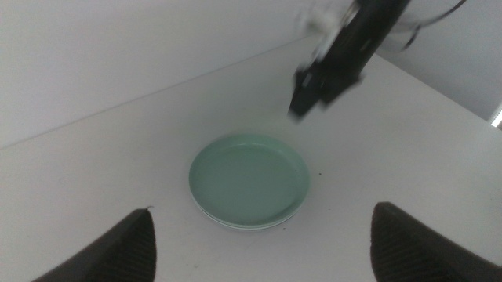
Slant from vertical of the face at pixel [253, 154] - 88 deg
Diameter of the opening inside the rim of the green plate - 174 millimeters
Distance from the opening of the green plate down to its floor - 13 millimeters
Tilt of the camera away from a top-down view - 44 deg
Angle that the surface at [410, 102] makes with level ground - 0 deg
